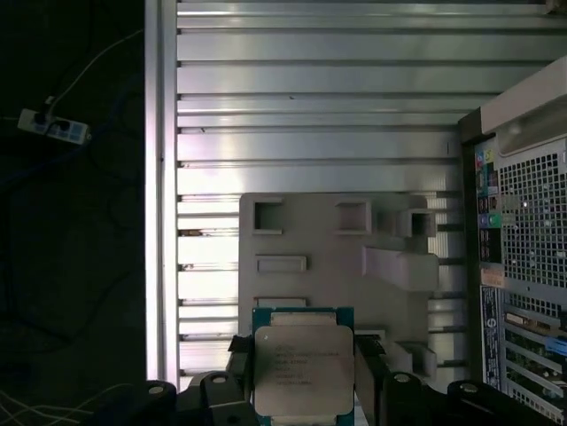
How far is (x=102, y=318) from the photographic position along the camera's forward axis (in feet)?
3.902

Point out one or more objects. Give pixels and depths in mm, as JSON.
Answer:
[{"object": "grey fixture plate", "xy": [337, 257], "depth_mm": 400}, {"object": "cpu", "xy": [303, 366], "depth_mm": 144}, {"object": "open computer case", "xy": [523, 231], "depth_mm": 328}]

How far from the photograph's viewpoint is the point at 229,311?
40.1 cm

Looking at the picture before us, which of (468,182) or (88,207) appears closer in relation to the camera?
(468,182)

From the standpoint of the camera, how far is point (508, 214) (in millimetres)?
344

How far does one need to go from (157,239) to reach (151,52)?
0.218 metres

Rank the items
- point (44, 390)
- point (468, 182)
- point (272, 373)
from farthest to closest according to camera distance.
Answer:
point (44, 390), point (468, 182), point (272, 373)

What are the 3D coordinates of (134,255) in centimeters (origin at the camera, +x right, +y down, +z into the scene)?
(-51.2, 13.0, 119.9)

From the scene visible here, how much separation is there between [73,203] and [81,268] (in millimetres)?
224

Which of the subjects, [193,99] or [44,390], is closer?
[193,99]

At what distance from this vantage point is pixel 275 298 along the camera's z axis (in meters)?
0.387

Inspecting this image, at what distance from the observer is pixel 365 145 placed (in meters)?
0.413

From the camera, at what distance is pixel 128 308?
3.909ft

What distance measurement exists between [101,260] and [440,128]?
3.782 ft

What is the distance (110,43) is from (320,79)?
3.744 feet

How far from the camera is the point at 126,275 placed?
119.5 cm

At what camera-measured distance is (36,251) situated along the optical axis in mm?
1186

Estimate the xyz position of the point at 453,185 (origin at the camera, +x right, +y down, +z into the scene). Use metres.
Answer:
(0.202, -0.038, 0.414)
